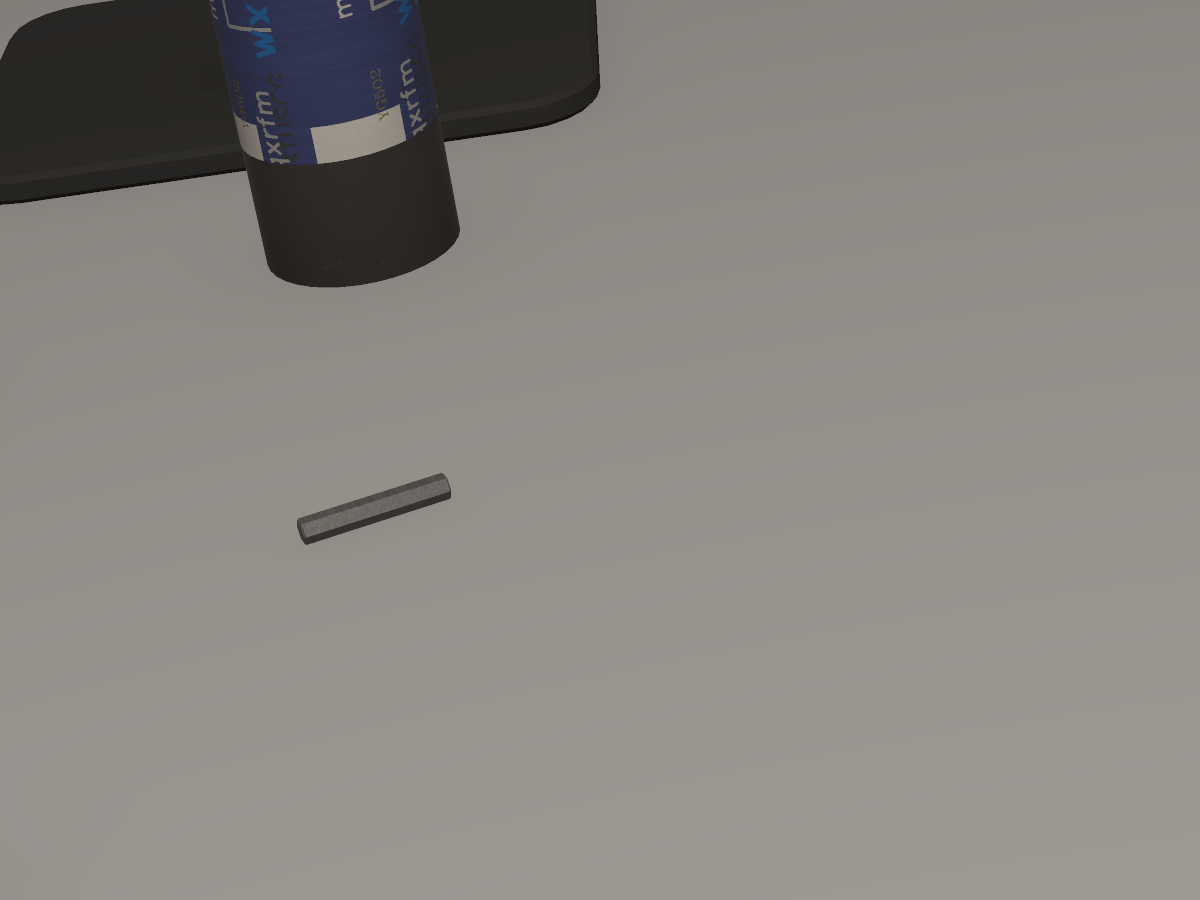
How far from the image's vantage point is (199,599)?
713 mm

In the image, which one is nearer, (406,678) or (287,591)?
(406,678)

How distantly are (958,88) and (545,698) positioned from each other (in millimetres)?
350

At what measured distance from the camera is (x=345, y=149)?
843mm

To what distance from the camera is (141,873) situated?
0.61 metres

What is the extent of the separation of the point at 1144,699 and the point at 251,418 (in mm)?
284

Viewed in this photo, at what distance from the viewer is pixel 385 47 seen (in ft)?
2.74

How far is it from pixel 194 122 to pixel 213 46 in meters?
0.03

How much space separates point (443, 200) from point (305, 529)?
0.574 feet

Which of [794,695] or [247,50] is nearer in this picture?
[794,695]

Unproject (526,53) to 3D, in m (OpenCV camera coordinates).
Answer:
(-0.025, -0.135, 0.986)

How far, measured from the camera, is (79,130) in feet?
3.23

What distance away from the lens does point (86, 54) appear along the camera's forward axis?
105.1 cm

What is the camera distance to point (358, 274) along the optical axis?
0.86 metres

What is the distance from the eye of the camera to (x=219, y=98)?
0.99m

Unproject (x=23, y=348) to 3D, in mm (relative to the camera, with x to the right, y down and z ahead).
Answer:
(-170, -30, 859)

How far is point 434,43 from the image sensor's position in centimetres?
100.8

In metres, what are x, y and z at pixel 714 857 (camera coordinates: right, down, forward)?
(0.023, 0.083, 0.591)

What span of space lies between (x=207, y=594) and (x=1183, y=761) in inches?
9.79

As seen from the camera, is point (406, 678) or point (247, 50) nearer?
point (406, 678)

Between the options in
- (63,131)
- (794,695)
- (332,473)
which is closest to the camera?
(794,695)

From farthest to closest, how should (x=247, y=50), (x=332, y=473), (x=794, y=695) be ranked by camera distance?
1. (x=247, y=50)
2. (x=332, y=473)
3. (x=794, y=695)

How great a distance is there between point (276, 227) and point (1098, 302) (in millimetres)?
246
